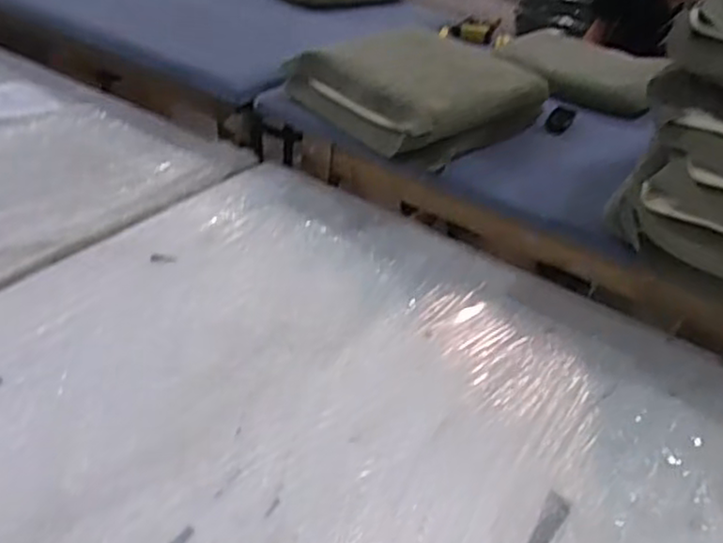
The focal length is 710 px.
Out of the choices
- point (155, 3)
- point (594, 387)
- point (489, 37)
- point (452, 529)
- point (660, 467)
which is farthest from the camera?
point (155, 3)

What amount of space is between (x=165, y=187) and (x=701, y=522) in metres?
1.174

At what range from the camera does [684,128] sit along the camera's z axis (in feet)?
3.539

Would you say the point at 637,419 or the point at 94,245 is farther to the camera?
the point at 94,245

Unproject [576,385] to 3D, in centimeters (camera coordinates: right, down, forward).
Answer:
(35.2, 18.7, 116.5)

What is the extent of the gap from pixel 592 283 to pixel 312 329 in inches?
23.32

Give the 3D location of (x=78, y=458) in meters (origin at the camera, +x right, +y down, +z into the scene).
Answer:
(-0.375, 0.248, 0.940)

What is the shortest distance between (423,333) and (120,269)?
0.556m

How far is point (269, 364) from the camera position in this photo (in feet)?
3.677

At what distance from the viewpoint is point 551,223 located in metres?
1.416

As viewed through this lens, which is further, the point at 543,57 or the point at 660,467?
the point at 543,57

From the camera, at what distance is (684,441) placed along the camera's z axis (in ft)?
3.536

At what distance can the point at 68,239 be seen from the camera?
4.381 ft

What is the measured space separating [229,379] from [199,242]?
372 mm

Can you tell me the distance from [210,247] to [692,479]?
0.906 metres

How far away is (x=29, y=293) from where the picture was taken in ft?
3.933

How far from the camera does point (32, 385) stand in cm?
102.2

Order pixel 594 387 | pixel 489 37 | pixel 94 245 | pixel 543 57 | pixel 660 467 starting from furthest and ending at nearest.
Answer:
pixel 489 37, pixel 543 57, pixel 94 245, pixel 594 387, pixel 660 467

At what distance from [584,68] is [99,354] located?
1.332 m

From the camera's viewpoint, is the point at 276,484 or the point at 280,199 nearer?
the point at 276,484

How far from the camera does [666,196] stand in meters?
1.101

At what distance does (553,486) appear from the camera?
985mm

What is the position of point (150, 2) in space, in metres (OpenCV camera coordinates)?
(-0.770, -0.983, 2.596)
